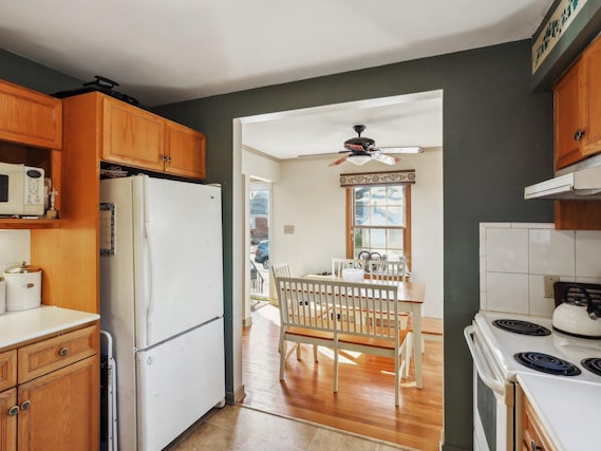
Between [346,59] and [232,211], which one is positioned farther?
[232,211]

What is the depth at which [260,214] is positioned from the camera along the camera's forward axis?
213 inches

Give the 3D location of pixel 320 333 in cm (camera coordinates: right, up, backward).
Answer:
(16, -90, -275)

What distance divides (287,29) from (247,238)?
312cm

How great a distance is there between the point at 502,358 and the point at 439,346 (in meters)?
2.56

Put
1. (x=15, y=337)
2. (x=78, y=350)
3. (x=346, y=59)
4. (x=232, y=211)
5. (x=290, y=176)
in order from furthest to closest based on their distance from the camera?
1. (x=290, y=176)
2. (x=232, y=211)
3. (x=346, y=59)
4. (x=78, y=350)
5. (x=15, y=337)

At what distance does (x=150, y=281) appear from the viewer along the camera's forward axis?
178 centimetres

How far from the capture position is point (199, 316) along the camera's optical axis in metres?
2.14

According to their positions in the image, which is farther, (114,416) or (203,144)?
(203,144)

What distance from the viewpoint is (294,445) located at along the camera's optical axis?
6.60 feet

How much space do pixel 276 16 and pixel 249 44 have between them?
0.29m

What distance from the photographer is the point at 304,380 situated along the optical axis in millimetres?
2840

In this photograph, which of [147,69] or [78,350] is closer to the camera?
[78,350]

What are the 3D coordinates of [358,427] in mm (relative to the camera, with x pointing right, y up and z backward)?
(385, -1348, -2203)

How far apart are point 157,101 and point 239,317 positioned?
186 cm

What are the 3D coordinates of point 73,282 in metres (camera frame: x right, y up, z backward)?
(-1.28, -0.32, -1.80)

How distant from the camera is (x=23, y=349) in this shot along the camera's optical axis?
1.39 metres

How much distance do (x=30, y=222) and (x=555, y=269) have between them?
2720 millimetres

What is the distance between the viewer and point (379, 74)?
2081 mm

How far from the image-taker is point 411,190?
178 inches

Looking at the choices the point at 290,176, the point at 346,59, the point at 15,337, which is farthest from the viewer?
the point at 290,176

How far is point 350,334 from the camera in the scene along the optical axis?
260 cm

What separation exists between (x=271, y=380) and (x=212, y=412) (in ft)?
2.06
